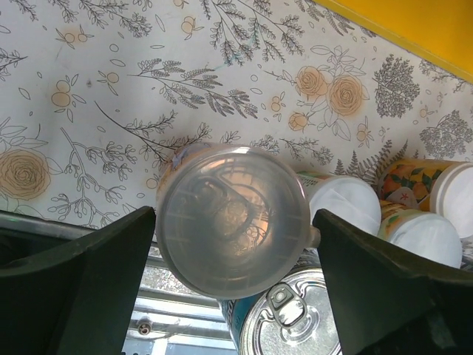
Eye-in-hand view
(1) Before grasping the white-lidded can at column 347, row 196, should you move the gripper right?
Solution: yep
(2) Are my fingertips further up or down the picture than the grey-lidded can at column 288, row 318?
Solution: up
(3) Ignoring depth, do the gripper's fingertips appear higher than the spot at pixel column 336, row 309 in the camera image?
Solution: yep
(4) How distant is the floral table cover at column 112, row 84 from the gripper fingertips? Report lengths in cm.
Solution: about 15.5 cm
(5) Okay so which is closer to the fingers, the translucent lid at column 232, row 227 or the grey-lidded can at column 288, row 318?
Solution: the translucent lid
